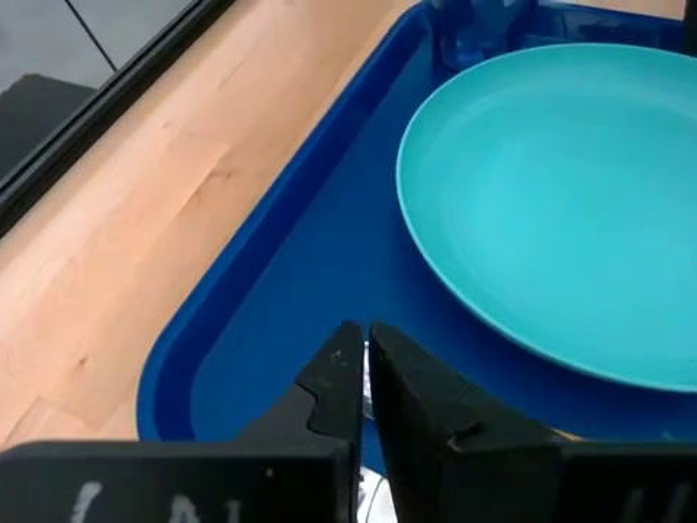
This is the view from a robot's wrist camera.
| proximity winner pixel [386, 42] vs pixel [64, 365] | Pixel [64, 365] |
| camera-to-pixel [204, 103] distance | 0.388 meters |
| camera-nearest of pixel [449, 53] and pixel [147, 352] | Pixel [147, 352] |
